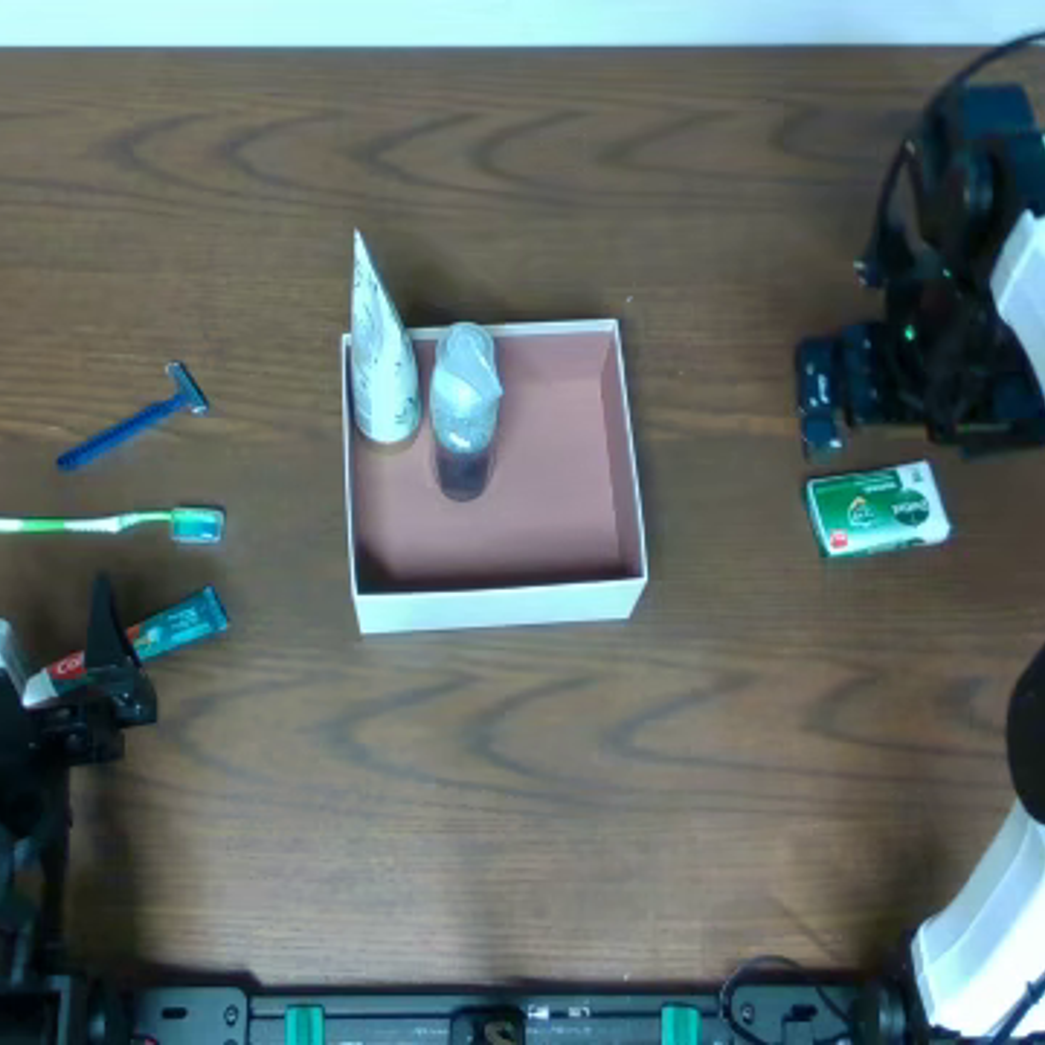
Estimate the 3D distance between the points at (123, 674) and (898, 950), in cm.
44.2
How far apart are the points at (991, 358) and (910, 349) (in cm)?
4.3
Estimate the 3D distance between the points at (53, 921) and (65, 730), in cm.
9.6
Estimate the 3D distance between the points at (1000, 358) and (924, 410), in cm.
5.8
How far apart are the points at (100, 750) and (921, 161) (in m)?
0.541
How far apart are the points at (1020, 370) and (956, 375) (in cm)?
7.2
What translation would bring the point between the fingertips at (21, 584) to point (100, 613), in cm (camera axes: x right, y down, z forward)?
5.3, 1.4, -3.3
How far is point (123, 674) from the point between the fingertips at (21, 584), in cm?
10.1
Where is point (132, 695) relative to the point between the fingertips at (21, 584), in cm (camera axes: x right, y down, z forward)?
7.3, 5.7, -4.7
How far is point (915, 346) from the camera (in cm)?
70.7
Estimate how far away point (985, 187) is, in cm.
59.2
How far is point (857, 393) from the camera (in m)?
0.745
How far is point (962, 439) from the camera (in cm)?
75.4
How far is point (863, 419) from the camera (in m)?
0.738
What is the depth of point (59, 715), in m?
0.695
